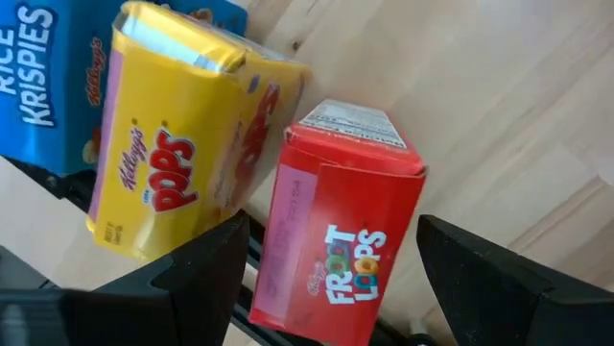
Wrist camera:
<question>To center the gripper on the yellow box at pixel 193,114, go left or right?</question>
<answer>left</answer>
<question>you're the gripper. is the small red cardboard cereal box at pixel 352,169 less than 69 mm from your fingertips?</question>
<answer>Yes</answer>
